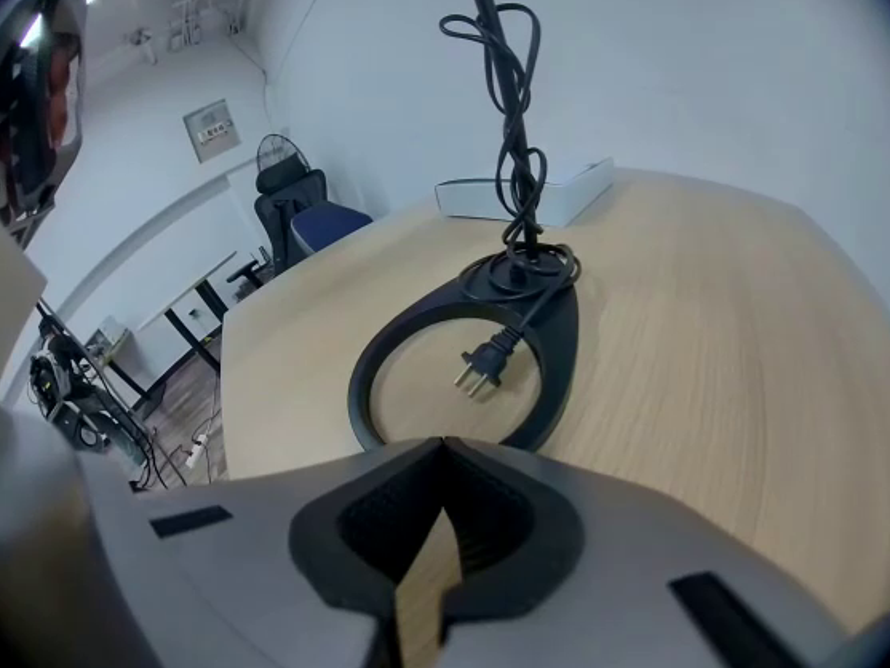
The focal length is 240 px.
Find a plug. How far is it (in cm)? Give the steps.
Position in the image: (488, 360)
Opposite edges: (468, 397), (496, 334)
Size in pixels = √((496 − 468)² + (397 − 334)²) = 69 px
Actual size ≈ 4.2 cm
Depth = focal length × actual size ÷ size in pixels = 240 × 4.2 ÷ 69 = 14.6 cm
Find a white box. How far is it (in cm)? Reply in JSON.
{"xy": [566, 195], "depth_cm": 27.2}
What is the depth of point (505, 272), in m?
0.20
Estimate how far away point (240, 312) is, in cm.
37.9
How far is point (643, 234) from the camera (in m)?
0.24
